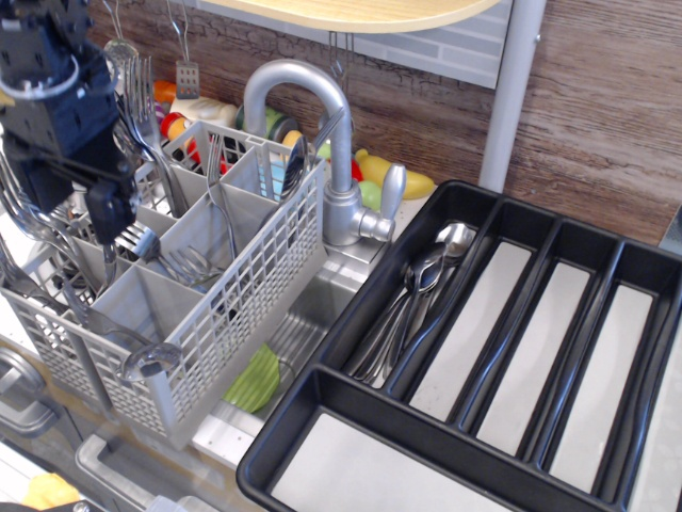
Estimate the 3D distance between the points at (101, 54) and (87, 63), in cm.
1.2
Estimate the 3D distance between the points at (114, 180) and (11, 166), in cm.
7.6
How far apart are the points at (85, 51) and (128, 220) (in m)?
0.106
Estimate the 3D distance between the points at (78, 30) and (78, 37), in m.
0.004
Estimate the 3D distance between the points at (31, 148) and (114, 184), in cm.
6.4
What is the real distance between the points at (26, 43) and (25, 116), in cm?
5.1
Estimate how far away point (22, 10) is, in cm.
30.5
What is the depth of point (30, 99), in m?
0.322
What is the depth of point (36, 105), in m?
0.332
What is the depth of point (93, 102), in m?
0.358
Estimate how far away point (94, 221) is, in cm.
38.3
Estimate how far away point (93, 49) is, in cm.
34.9
